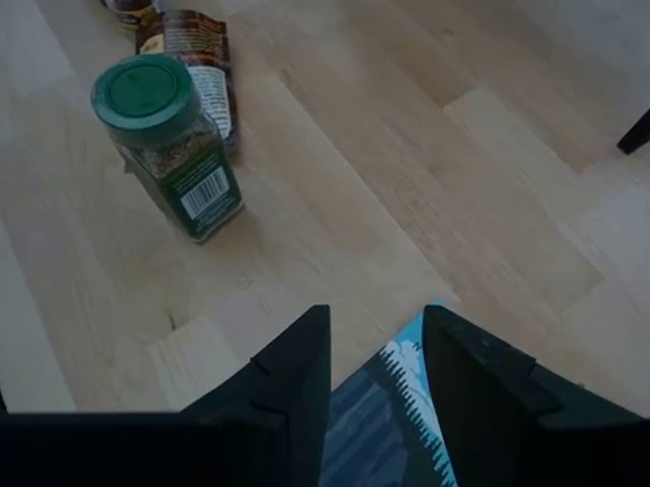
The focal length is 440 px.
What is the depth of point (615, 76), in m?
0.348
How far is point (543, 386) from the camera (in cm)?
6.4
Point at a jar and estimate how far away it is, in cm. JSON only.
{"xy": [146, 103], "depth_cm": 19.7}
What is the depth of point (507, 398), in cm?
6.3
